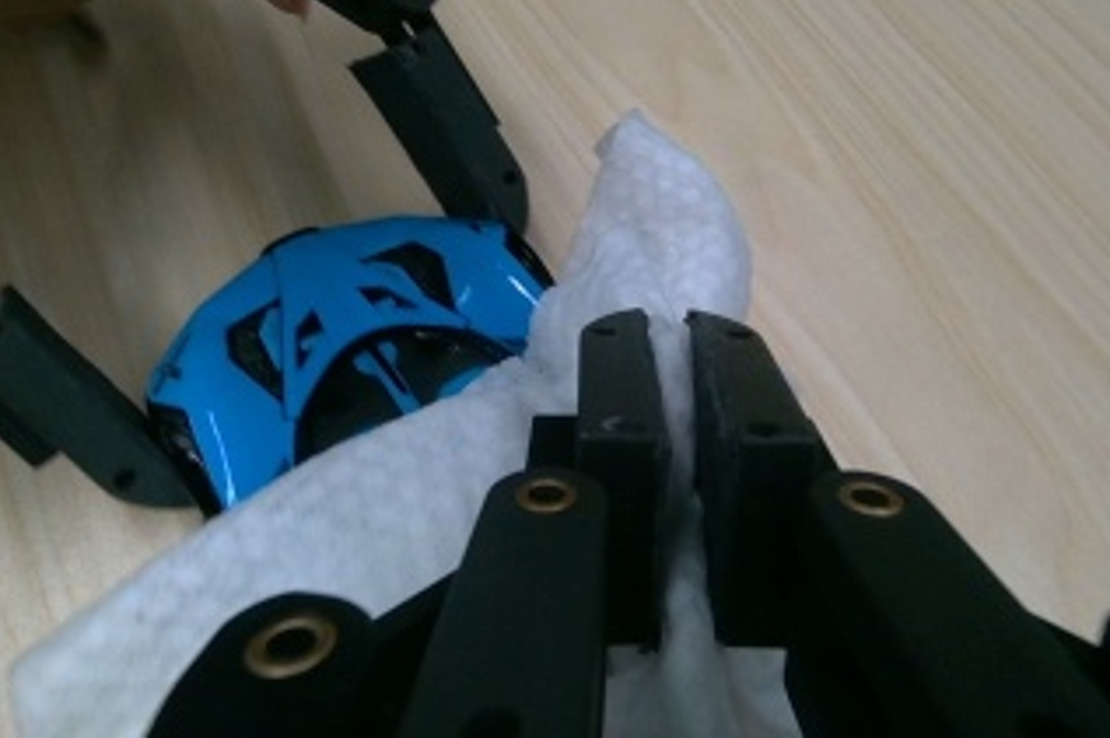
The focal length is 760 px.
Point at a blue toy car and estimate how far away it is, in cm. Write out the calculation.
Pixel: (372, 309)
Opposite edges: (155, 424), (520, 238)
Size in pixels = sqrt((520 - 155)^2 + (424 - 238)^2) = 410 px
Real size ≈ 6.6 cm
Depth = focal length * real size / size in pixels = 760 * 6.6 / 410 = 12.2 cm
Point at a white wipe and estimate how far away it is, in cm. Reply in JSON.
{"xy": [355, 533], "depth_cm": 7.6}
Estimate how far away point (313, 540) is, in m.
0.075
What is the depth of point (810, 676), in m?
0.066
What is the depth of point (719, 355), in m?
0.084
